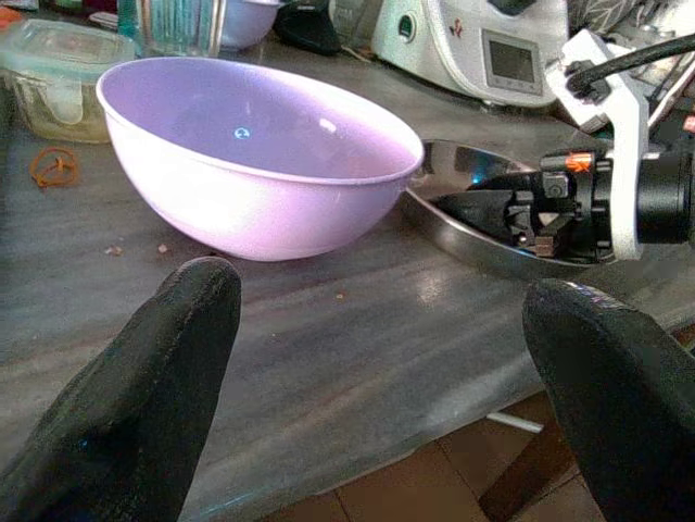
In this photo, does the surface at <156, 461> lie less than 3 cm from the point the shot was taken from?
no
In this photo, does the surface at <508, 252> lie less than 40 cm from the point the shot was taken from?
yes
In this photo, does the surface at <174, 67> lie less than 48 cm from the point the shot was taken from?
yes
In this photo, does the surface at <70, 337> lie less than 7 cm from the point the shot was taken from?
no
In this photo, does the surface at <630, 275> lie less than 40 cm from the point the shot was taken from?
yes
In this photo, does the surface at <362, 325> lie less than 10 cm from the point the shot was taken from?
no
